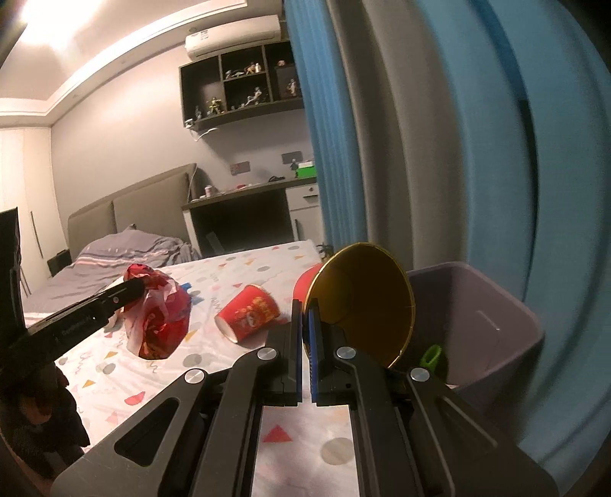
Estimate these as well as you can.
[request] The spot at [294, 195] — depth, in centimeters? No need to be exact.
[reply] 146 cm.
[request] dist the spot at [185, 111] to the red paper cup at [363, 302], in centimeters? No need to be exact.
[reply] 197 cm.
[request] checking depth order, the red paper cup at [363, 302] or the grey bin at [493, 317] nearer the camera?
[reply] The red paper cup.
